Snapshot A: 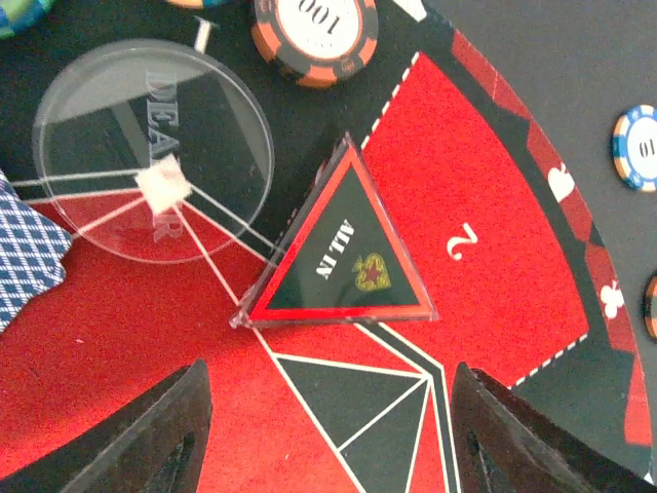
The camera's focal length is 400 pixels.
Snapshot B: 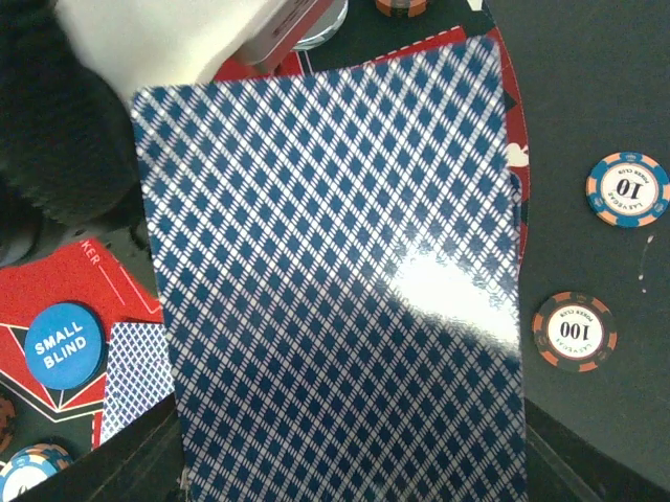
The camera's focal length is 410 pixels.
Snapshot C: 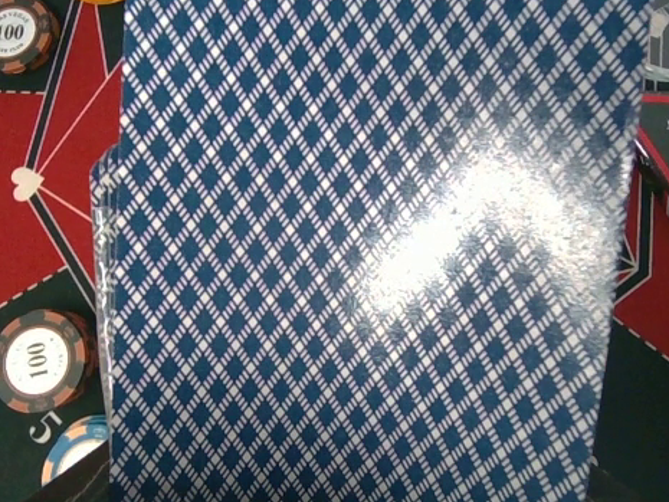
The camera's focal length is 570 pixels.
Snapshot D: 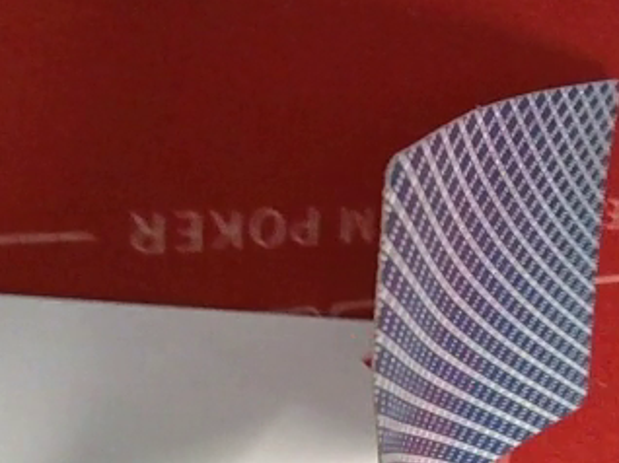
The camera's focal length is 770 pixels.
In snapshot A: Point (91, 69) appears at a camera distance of 4.1in.
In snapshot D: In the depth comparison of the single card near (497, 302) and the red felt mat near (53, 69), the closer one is the red felt mat.
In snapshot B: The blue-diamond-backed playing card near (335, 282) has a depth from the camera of 2.7in.
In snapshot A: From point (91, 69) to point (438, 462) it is 6.6in.
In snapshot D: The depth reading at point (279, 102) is 4.1in.
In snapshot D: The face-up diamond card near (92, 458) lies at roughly 4.0in from the camera.
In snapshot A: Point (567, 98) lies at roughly 6.8in from the camera.
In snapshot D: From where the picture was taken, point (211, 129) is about 4.0in away.
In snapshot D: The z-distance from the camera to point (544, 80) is 4.8in.
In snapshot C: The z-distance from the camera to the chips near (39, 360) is 8.5in.
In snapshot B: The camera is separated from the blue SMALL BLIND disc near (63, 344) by 9.1in.
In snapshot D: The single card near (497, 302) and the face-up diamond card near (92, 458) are 2.5in apart.
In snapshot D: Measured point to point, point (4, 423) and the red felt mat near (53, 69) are 1.7in apart.
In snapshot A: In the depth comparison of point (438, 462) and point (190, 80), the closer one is point (190, 80).
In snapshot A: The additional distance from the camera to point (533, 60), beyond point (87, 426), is 2.2in.
